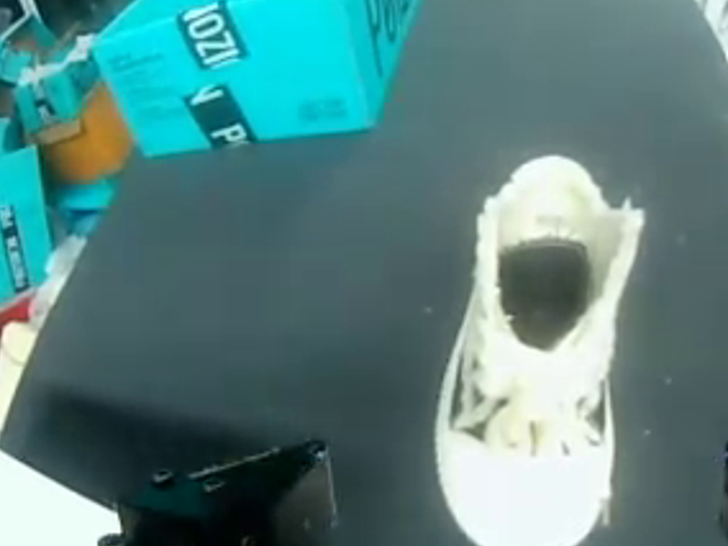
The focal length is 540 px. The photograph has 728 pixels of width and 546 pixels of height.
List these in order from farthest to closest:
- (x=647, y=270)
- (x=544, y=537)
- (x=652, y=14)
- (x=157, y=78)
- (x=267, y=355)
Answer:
(x=652, y=14) → (x=157, y=78) → (x=267, y=355) → (x=647, y=270) → (x=544, y=537)

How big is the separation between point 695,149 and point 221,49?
1.458 ft

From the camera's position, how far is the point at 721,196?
0.368m

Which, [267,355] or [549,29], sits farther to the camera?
[549,29]

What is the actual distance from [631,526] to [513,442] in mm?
97

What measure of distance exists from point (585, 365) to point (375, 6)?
1.351 feet

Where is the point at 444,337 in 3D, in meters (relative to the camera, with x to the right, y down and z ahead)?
(0.054, 0.043, 0.359)

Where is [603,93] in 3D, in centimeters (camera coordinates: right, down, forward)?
(23.1, -18.2, 48.1)

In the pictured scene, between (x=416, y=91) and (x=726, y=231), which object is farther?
(x=416, y=91)

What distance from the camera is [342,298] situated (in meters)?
0.401

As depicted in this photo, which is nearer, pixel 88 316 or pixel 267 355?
pixel 267 355

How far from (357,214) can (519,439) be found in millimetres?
259

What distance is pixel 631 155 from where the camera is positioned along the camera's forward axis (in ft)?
1.374

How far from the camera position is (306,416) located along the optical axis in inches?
13.81

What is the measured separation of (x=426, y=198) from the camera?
0.443 metres

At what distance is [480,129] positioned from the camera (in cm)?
48.4

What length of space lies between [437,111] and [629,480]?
1.253 feet

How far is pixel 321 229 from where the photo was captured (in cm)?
45.1

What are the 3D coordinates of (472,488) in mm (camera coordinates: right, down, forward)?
(49, 107, 251)

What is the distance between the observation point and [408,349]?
36.1cm

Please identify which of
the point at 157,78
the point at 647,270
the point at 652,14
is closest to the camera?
the point at 647,270

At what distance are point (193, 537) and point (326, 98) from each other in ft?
1.530

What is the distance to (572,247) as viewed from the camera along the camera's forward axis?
285 mm
